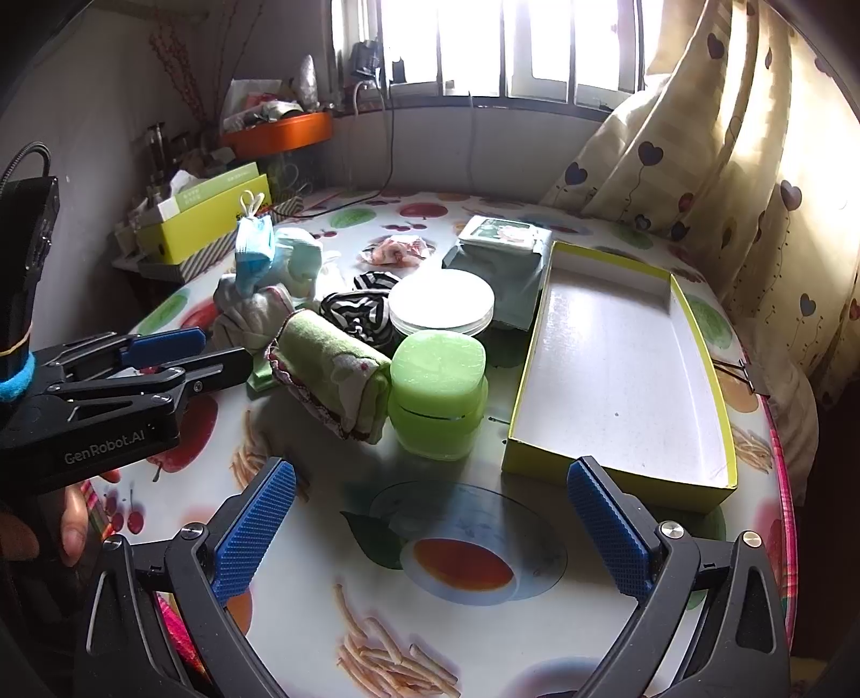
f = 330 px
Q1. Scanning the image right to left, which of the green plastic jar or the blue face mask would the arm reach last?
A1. the blue face mask

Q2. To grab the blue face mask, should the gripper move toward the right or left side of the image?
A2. left

